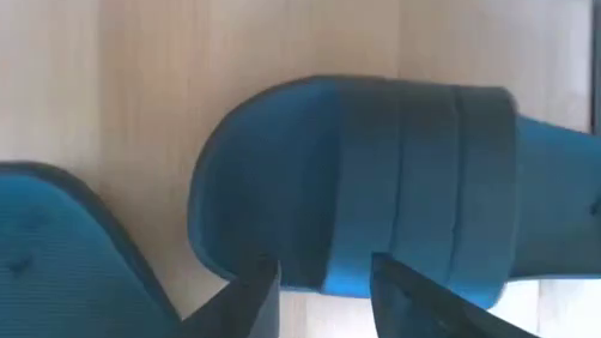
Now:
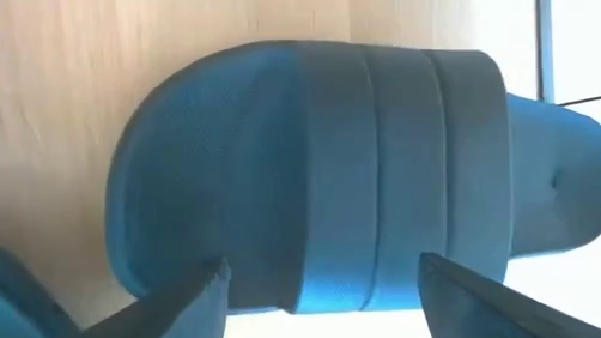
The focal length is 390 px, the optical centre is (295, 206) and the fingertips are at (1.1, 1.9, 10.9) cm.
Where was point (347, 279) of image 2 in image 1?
[364, 272]
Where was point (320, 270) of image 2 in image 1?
[343, 264]
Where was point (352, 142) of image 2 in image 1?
[377, 159]
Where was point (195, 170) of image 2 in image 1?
[256, 173]
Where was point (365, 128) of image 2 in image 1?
[389, 152]
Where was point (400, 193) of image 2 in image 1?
[414, 203]
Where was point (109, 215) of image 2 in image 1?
[192, 205]
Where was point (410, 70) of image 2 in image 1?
[433, 105]
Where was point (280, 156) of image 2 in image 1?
[321, 166]
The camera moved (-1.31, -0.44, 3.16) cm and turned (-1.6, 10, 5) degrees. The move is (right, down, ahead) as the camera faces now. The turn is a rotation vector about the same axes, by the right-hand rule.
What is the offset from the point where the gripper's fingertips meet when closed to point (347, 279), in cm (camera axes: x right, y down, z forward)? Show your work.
Match in image 1: (364, 272)
Lens distortion: small
Without the rotation = (364, 272) rotated by (1.6, -10, -5) degrees = (300, 257)
Parallax in x = 300 - 347 = -47 px
Pixels from centre = 300 - 295 = 5 px
Depth = (focal length * move right - pixels from centre * move ahead) / parallax = (390 * (-1.31) - 5 * 3.16) / (-47) = (-510.9 - 15.8) / (-47) = -526.7 / (-47) = 11.2 cm
Right of the camera = (x - centre x) * depth / focal length = (347 - 295) * 11.2 / 390 = 1.5 cm
Down from the camera = (y - centre y) * depth / focal length = (279 - 206) * 11.2 / 390 = 2.1 cm
From the fingertips = (right, down, depth) - fingertips = (1.5, 2.1, 11.2) - (1.1, 1.9, 10.9) = (0.4, 0.2, 0.3) cm
Between the fingers? yes
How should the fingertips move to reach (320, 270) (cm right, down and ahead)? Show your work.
Match in image 1: (343, 264)
Lens distortion: small
Without the rotation = (343, 264) rotated by (1.6, -10, -5) degrees = (279, 251)
Parallax in x = 279 - 320 = -41 px
Pixels from centre = 279 - 295 = -16 px
Depth = (focal length * move right - pixels from centre * move ahead) / parallax = (390 * (-1.31) - (-16) * 3.16) / (-41) = (-510.9 - (-50.56)) / (-41) = -460.34 / (-41) = 11.2 cm
Right of the camera = (x - centre x) * depth / focal length = (320 - 295) * 11.2 / 390 = 0.7 cm
Down from the camera = (y - centre y) * depth / focal length = (270 - 206) * 11.2 / 390 = 1.8 cm
From the fingertips = (right, down, depth) - fingertips = (0.7, 1.8, 11.2) - (1.1, 1.9, 10.9) = (-0.4, -0.1, 0.3) cm
Between the fingers? yes
